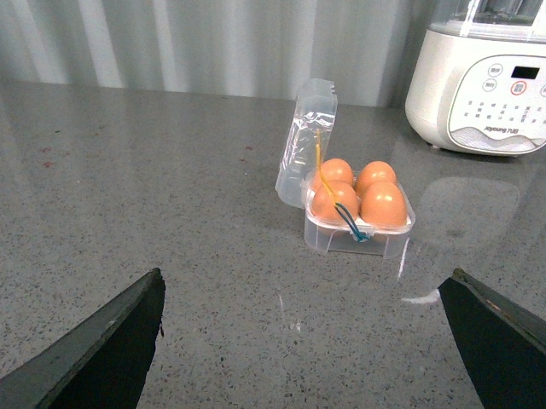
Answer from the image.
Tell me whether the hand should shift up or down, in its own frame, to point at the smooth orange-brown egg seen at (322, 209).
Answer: You'd move down.
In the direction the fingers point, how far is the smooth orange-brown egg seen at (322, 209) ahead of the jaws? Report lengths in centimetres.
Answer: Roughly 18.3 centimetres ahead of the tips.
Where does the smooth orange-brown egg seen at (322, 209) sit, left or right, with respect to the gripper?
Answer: Right!
